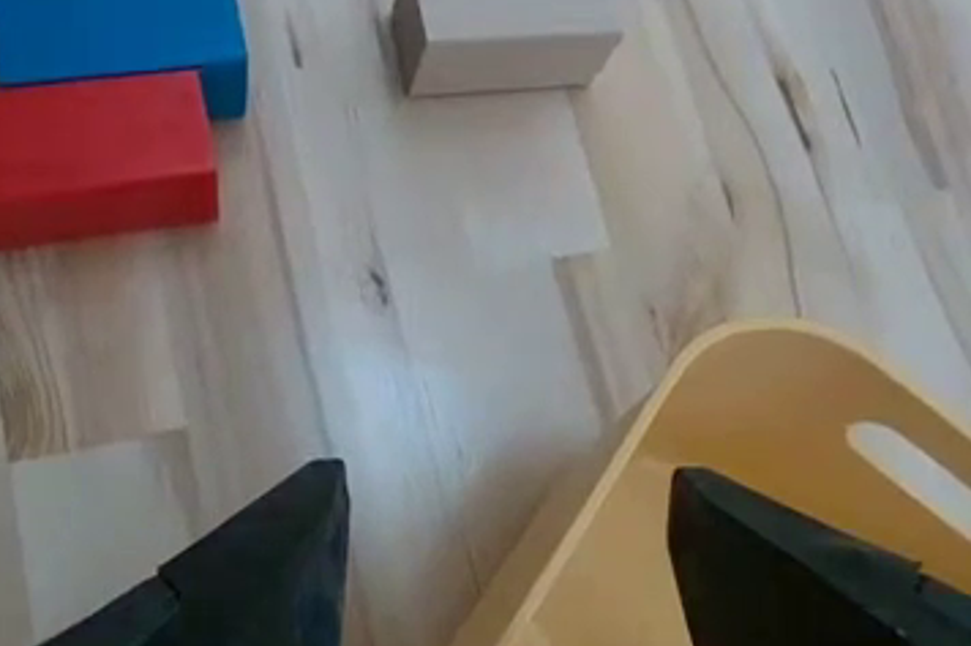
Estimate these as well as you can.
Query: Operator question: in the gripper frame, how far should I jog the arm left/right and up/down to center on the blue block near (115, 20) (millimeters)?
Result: Left: 90 mm and up: 55 mm.
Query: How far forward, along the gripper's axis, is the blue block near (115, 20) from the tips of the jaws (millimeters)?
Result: ~138 mm.
